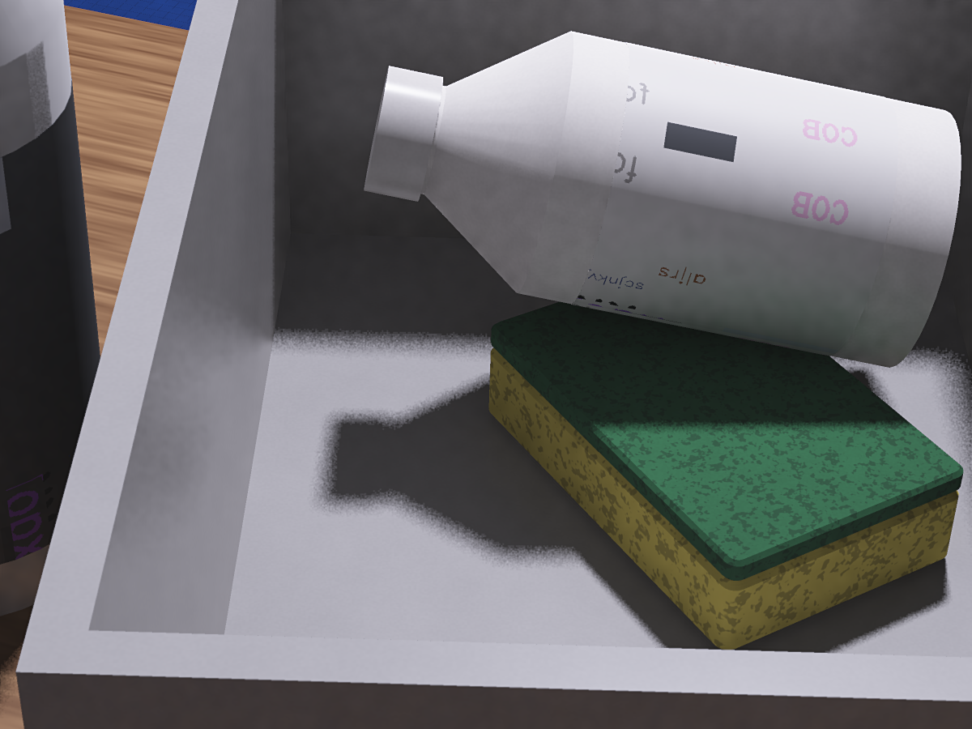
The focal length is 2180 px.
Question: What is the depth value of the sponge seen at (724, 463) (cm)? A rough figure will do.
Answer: 49 cm.

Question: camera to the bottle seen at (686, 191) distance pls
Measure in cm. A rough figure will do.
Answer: 49 cm.

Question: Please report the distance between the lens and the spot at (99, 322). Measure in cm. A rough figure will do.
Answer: 58 cm.

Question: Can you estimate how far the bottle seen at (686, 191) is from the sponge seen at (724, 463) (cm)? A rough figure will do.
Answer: 6 cm.

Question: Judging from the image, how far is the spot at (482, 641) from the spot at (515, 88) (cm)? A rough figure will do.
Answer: 13 cm.

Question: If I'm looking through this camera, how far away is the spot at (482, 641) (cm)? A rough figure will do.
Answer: 48 cm.

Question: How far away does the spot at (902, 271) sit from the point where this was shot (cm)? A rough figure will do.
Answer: 50 cm.

